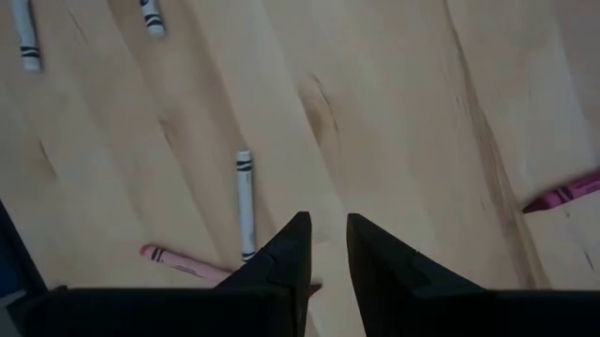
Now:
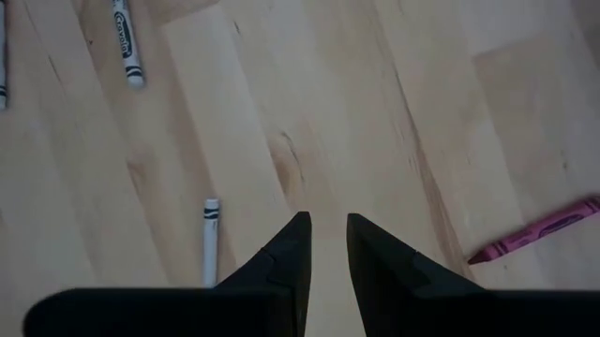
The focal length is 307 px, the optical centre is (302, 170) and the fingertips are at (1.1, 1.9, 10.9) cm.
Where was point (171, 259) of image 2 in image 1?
[208, 211]
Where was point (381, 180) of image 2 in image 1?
[422, 124]
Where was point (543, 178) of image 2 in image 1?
out of view
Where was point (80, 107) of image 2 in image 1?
[106, 63]
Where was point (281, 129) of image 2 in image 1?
[312, 74]
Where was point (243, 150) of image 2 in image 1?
[272, 99]
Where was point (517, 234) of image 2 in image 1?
[584, 179]
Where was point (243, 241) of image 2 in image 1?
[277, 192]
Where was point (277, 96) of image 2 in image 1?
[306, 38]
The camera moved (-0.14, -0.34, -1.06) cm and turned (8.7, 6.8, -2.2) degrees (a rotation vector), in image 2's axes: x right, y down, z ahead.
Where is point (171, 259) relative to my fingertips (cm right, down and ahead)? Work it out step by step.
Match in image 1: (208, 211)
Lens distortion: small, but the point shifts too little to triangulate reliably
Depth by eye ≈ 19.9 cm
Right of the camera = (x - centre x) × depth / focal length = (171 - 302) × 19.9 / 307 = -8.5 cm
Down from the camera = (y - centre y) × depth / focal length = (259 - 170) × 19.9 / 307 = 5.8 cm
Offset = (right, down, depth) - fingertips = (-8.5, 5.8, 19.9) - (1.1, 1.9, 10.9) = (-9.6, 3.9, 9.0) cm
If I closed now, would that point be between the fingertips? no
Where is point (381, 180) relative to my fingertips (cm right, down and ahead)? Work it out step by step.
Match in image 1: (422, 124)
Lens distortion: small
Corrected for the turn = (422, 124) rotated by (-8.7, -6.8, 2.2) degrees = (381, 176)
Shift in y = 176 - 180 = -4 px, too small to triangulate
Depth by eye ≈ 19.4 cm
Right of the camera = (x - centre x) × depth / focal length = (381 - 302) × 19.4 / 307 = 5.0 cm
Down from the camera = (y - centre y) × depth / focal length = (180 - 170) × 19.4 / 307 = 0.6 cm
Offset = (right, down, depth) - fingertips = (5.0, 0.6, 19.4) - (1.1, 1.9, 10.9) = (3.9, -1.3, 8.5) cm
If I closed now, would that point be between the fingertips? no
